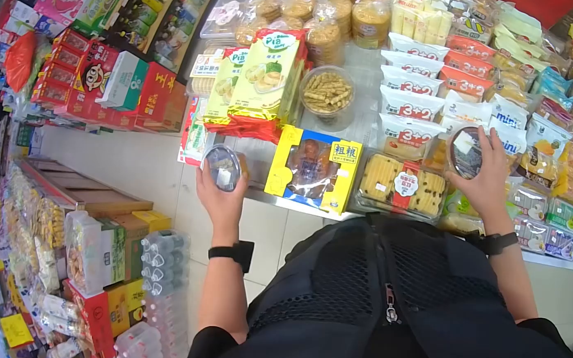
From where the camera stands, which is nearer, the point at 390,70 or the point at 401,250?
the point at 401,250

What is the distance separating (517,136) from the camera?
1.349ft

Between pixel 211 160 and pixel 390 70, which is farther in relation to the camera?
pixel 211 160

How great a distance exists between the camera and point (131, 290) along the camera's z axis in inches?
46.64

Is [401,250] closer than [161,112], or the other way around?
[401,250]

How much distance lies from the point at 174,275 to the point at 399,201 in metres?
1.36

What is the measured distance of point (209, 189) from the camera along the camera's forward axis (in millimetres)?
502

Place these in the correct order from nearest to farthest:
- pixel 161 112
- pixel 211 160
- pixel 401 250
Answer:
1. pixel 401 250
2. pixel 211 160
3. pixel 161 112

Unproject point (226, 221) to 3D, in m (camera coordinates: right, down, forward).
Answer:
(-0.118, 0.081, 0.476)

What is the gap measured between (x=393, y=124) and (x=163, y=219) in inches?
59.39

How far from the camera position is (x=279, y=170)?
20.01 inches

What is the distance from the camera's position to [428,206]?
476mm

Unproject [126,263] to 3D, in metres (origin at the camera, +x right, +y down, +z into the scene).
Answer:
(-0.918, 0.438, 1.151)

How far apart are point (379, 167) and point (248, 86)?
0.32 metres

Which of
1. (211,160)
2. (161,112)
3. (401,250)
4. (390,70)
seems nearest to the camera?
(401,250)

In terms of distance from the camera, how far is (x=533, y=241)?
1.298 ft

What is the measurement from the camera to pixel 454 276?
190mm

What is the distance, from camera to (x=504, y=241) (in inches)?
11.60

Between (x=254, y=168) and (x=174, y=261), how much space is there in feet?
3.38

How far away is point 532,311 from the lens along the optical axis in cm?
20.6

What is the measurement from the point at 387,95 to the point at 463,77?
0.19 metres

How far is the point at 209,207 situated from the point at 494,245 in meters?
0.54

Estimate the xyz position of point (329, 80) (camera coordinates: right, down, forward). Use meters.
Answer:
(0.085, -0.213, 0.506)
